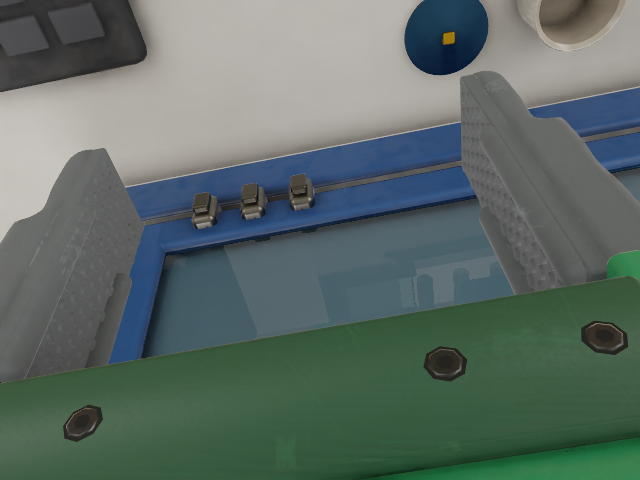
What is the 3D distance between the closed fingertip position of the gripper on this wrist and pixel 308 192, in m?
0.49

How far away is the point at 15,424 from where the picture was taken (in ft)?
0.22

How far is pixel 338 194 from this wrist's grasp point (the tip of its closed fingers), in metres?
0.51

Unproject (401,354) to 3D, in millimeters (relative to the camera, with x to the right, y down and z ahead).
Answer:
(10, 13, 64)

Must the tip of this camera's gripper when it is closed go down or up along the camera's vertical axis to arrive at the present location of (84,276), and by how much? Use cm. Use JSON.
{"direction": "down", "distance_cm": 3.1}

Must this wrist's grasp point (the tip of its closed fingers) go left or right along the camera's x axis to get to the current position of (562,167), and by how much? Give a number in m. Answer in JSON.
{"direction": "right", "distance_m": 0.054}

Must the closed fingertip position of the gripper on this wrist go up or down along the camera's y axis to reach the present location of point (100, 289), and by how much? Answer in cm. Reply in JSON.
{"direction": "down", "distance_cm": 3.5}

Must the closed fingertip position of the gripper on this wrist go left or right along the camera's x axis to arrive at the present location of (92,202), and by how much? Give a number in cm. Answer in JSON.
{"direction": "left", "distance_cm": 4.7}

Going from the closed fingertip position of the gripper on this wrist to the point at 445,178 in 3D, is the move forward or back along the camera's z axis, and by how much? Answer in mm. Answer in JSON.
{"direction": "forward", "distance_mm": 488}

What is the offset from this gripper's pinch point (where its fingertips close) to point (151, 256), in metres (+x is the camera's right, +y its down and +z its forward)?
(-0.186, 0.042, 0.476)

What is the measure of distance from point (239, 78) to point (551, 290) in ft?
2.35

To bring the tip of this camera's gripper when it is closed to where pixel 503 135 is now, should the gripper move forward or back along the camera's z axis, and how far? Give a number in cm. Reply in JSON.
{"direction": "back", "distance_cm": 3.7}

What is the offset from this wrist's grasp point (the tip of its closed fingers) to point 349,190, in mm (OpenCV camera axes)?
(44, -37, 505)

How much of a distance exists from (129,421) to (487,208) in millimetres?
98

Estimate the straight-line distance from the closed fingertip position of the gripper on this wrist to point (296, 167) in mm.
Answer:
576

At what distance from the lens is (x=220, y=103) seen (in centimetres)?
75.4

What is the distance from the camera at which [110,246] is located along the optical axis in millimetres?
138

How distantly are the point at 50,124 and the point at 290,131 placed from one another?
1.098 feet

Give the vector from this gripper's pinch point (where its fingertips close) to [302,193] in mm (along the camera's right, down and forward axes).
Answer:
(-12, -32, 491)

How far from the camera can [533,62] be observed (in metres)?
0.75
